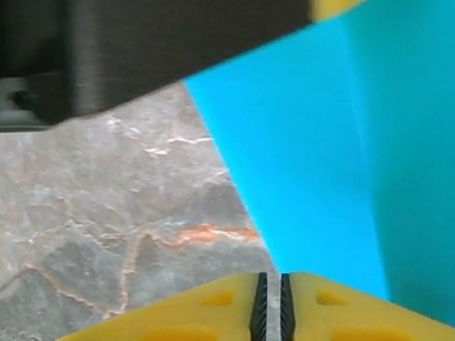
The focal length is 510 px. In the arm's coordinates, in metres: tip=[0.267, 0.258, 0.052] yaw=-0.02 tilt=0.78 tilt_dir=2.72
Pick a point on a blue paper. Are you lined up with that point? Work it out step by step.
Blue paper: at (389, 138)
Spot straight below the gripper: (374, 235)
Offset right in the image ≈ 0.004 m
Offset up in the image ≈ 0.024 m
Image right, in the arm's axes = (cos(yaw), sin(yaw)) = (cos(-0.02), sin(-0.02)) = (1.000, -0.020)
Image up, in the arm's axes = (-sin(yaw), cos(yaw)) = (0.020, 1.000)
Move = offset right × image right + offset up × image up = 0.004 × (1.000, -0.020) + 0.024 × (0.020, 1.000) = (0.004, 0.024) m
Target = tip + move = (0.267, 0.258) + (0.004, 0.024) = (0.271, 0.282) m
Distance to move = √(0.004² + 0.024²) = 0.024 m
Lined up (within 0.02 m)? 0.024 ≥ 0.02, so no
